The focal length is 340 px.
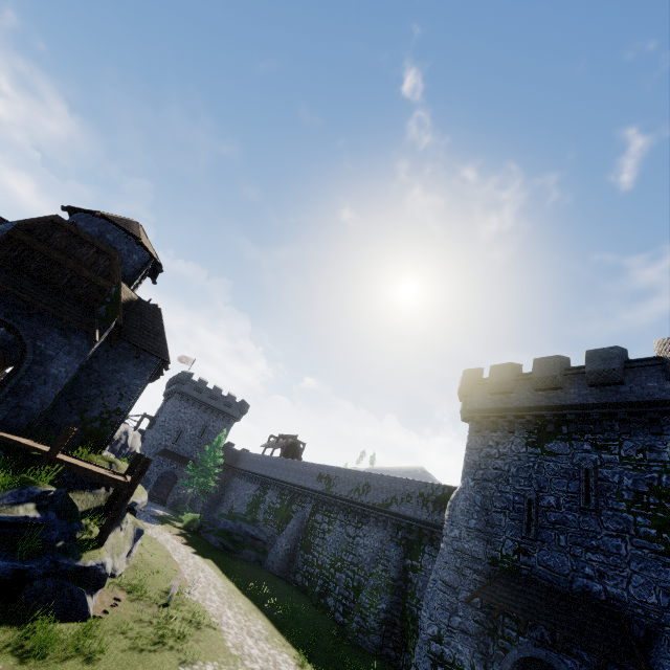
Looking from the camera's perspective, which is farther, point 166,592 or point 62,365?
point 166,592

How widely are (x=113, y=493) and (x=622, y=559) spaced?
20950mm

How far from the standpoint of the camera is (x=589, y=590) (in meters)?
12.7

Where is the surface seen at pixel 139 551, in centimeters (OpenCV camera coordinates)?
(-1126, 1246, 1931)

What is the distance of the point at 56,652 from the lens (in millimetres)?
9023

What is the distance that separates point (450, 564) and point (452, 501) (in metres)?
2.96

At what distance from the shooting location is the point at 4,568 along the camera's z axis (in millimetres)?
9242

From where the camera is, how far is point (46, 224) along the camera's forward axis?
51.3ft

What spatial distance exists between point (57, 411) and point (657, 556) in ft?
85.5

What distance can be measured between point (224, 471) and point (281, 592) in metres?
31.6

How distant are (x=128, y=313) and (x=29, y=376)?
21.4 ft

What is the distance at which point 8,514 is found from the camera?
961 cm

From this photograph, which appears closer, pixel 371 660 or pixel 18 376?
pixel 18 376

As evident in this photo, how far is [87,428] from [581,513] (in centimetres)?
2352

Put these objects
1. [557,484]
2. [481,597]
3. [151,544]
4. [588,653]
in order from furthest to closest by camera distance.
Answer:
1. [151,544]
2. [557,484]
3. [481,597]
4. [588,653]

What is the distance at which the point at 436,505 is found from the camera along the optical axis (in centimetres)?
2255

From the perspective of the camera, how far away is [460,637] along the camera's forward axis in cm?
1455

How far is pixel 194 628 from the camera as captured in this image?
44.1 feet

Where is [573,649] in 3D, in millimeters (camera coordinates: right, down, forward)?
(8715, 11511, 12258)

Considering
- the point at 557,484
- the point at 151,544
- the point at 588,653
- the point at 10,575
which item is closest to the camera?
the point at 10,575

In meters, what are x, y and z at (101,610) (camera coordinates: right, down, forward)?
(-8.36, 9.86, 11.98)

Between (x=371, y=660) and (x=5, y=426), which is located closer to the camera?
(x=5, y=426)

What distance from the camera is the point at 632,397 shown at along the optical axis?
47.8 ft
